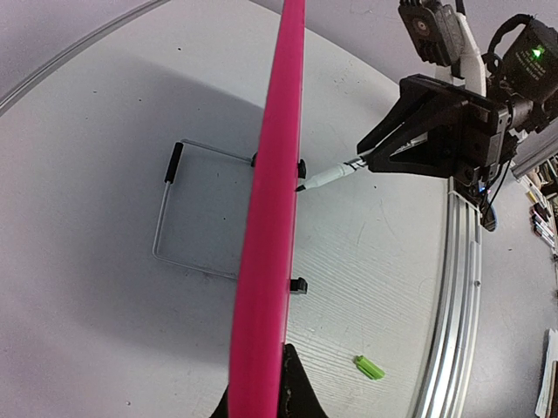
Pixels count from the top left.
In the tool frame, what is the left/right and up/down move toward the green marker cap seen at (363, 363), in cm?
Right: 10.8 cm and down: 21.5 cm
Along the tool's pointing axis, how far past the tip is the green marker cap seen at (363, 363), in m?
About 0.132 m
